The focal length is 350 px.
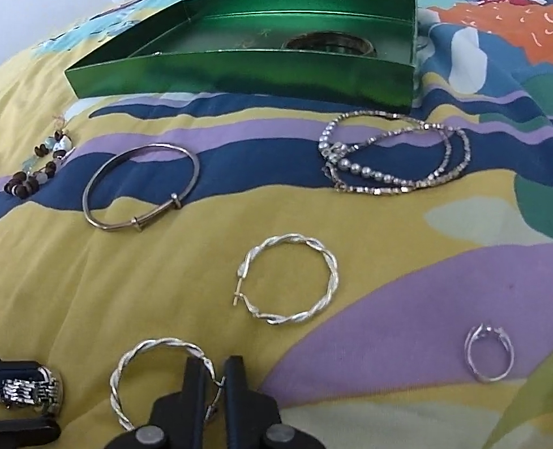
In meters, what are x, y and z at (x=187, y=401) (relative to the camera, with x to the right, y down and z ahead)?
(-0.024, 0.050, 0.086)

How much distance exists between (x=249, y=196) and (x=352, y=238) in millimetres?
53

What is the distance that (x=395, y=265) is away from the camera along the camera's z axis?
124 mm

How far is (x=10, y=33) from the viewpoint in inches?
54.25

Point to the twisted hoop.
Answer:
[129,375]

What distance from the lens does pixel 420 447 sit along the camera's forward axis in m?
0.078

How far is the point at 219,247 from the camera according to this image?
0.470ft

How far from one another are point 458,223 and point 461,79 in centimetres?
13.8

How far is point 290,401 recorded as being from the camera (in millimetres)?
94

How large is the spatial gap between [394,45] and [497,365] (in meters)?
0.276

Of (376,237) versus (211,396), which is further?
(376,237)

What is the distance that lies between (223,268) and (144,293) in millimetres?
34

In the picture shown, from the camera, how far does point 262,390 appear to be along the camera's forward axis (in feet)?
0.323

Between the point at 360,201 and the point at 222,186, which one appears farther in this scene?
the point at 222,186

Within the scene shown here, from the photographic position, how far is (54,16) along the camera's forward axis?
1.633m

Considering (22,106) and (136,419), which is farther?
(22,106)

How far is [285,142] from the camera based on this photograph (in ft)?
0.611

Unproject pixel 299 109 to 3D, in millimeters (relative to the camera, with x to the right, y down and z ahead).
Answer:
(16, -71, 206)
